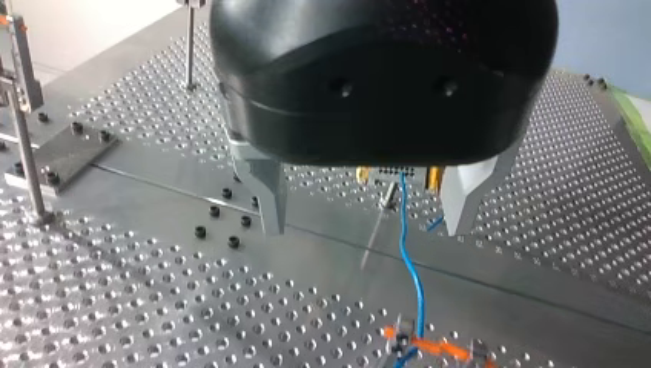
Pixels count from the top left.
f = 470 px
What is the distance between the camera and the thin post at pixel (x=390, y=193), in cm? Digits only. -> 49.4
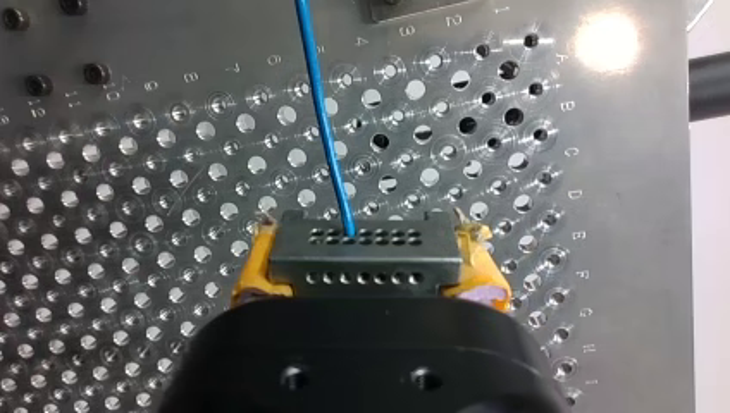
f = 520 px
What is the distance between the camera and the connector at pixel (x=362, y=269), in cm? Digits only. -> 11.2
